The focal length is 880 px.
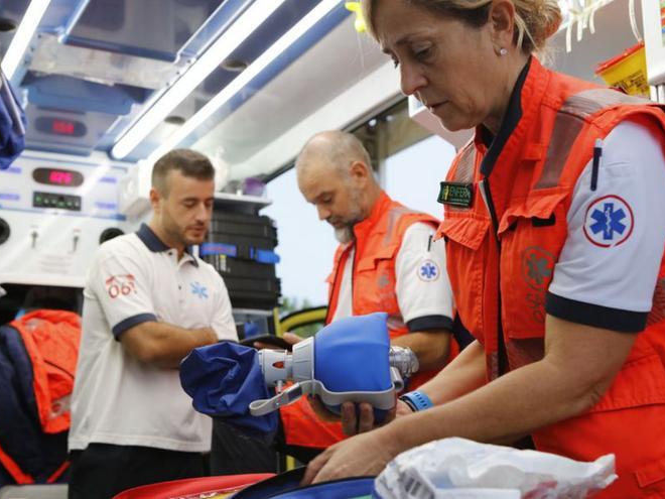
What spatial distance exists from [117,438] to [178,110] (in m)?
3.19

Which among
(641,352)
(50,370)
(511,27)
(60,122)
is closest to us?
(641,352)

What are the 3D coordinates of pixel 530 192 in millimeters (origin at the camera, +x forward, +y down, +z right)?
(1288, -85, 293)

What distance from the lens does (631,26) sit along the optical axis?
2.50 m

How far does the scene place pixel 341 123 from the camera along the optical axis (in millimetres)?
5454

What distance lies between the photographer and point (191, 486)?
137cm

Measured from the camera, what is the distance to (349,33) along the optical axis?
4726 mm

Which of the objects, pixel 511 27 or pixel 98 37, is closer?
pixel 511 27

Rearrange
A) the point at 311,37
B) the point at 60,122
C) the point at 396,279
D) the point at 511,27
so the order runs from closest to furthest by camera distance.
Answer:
the point at 511,27, the point at 396,279, the point at 311,37, the point at 60,122

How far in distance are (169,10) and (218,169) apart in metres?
1.12

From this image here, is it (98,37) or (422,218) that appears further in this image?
(98,37)

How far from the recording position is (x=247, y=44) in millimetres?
4764

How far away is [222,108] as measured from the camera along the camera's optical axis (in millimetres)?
5646

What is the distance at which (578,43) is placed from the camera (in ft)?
8.87

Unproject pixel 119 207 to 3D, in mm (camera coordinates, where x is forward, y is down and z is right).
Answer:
(5844, -280, -1411)

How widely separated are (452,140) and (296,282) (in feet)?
9.04

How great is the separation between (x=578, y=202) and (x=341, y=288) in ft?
6.20

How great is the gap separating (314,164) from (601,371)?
215 cm

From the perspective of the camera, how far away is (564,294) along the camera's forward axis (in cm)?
117

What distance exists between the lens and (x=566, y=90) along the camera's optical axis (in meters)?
1.37

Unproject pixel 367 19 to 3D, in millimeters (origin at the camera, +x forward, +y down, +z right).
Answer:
(1499, -393, 60)

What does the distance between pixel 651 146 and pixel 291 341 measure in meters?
1.26

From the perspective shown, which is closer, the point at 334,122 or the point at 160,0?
the point at 160,0
